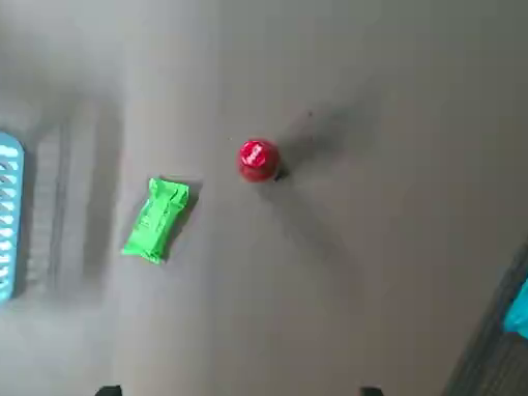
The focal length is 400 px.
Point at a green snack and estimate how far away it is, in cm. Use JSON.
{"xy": [169, 196], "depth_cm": 56.4}
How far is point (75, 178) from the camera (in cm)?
59.3
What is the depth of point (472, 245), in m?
0.58
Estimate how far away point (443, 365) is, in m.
0.60
